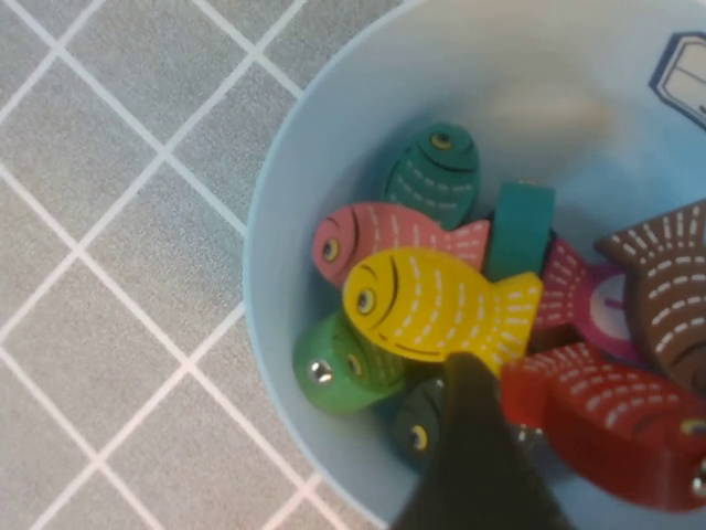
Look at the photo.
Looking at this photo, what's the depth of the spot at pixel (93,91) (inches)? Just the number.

7.8

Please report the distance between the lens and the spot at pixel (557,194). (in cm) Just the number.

17.1

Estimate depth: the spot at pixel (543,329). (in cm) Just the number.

15.5

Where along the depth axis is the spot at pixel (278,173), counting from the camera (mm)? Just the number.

140

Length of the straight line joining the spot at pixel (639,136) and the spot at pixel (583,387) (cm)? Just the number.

6.5

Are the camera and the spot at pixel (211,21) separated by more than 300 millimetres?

no

